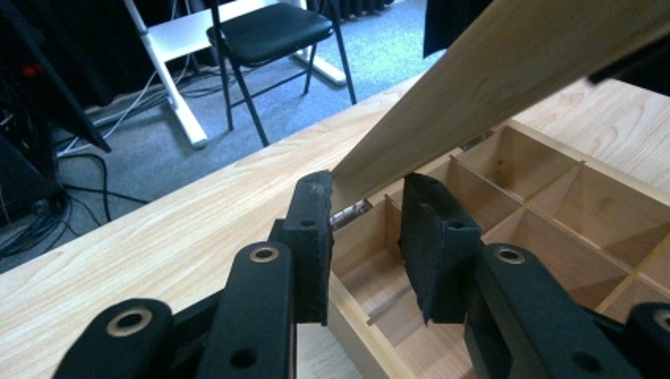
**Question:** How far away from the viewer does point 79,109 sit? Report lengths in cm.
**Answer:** Around 118.4 centimetres.

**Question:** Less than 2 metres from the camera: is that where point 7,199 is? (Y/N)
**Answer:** Y.

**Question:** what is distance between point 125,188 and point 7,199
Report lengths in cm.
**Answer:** Around 34.3 centimetres.

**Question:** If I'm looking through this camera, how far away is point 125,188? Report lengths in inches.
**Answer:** Around 52.7 inches.

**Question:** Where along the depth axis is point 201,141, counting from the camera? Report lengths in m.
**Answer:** Around 1.455 metres.

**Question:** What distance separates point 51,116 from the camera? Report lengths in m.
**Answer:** Around 1.454 metres.

